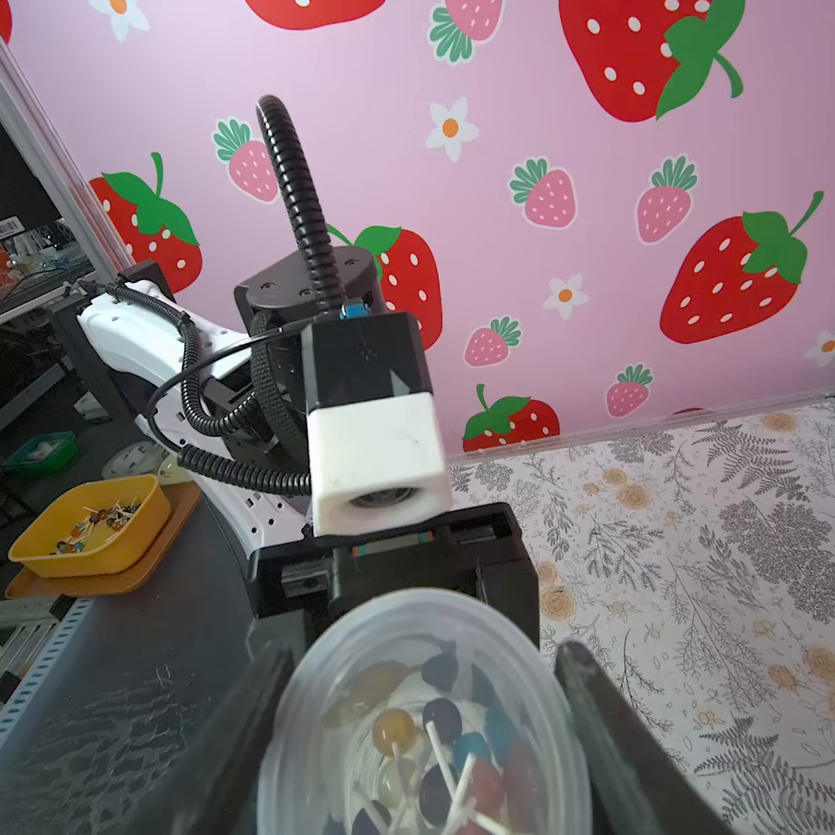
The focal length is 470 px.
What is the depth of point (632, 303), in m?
0.672
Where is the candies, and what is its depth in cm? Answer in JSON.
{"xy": [435, 798], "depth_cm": 9.1}
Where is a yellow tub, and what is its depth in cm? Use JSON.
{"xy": [85, 527], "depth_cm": 87.5}
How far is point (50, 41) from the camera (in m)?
0.540
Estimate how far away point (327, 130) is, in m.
0.573
